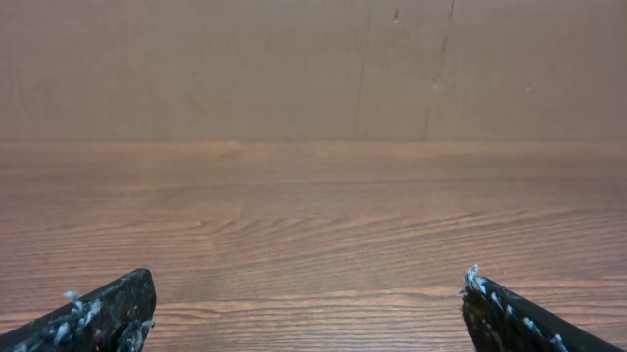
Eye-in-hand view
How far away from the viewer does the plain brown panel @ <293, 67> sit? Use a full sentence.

The estimated depth of the plain brown panel @ <293, 67> from the camera is 0.567m.

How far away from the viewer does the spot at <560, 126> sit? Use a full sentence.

The estimated depth of the spot at <560, 126> from the camera is 0.679m.

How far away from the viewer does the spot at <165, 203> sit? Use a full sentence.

The estimated depth of the spot at <165, 203> from the camera is 0.420m.

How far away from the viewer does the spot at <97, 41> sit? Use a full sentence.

The estimated depth of the spot at <97, 41> from the camera is 0.514m.

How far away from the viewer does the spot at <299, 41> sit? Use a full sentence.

The estimated depth of the spot at <299, 41> from the camera is 0.547m.

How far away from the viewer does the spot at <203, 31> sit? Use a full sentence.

The estimated depth of the spot at <203, 31> from the camera is 0.524m.

